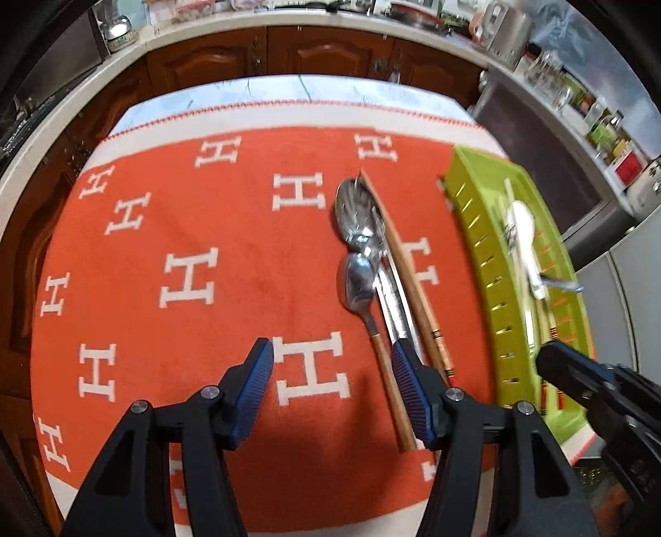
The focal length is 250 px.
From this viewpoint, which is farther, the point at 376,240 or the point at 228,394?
the point at 376,240

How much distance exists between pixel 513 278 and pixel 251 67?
78.5 centimetres

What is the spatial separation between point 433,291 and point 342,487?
0.162 m

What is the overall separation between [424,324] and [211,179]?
0.228 m

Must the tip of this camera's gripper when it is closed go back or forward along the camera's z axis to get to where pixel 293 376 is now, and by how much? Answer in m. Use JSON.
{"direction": "forward", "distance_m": 0.024}

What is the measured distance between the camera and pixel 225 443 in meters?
0.063

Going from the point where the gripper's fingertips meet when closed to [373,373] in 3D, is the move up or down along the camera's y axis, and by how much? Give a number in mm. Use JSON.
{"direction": "down", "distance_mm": 28}

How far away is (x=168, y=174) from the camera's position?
0.692 feet

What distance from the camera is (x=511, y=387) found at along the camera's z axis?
5.68 inches

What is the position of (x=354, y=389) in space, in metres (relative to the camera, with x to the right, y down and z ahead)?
(0.016, 0.071, 0.156)

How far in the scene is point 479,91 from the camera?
62.1cm

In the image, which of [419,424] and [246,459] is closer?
[419,424]

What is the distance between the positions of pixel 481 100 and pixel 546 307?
0.850 meters

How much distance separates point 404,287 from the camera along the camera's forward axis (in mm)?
190

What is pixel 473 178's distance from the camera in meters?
0.195

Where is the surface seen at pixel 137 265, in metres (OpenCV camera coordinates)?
(-0.160, -0.012, 0.168)

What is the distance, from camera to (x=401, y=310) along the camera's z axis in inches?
7.00

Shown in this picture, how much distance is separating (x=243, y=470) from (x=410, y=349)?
0.131 metres

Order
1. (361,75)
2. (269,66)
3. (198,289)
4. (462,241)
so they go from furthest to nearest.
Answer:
(361,75)
(269,66)
(462,241)
(198,289)

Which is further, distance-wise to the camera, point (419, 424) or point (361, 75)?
point (361, 75)

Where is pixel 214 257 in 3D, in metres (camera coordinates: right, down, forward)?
(-0.088, -0.018, 0.180)

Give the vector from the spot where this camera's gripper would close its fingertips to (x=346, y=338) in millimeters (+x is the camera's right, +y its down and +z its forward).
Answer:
(12, 5, 39)

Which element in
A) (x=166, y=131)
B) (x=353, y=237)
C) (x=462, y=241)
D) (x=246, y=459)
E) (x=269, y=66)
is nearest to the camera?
(x=246, y=459)

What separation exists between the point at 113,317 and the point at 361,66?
84.1 centimetres

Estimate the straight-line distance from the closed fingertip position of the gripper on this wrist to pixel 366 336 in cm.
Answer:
4.9

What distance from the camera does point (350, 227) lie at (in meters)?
0.191

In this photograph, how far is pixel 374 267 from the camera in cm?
18.4
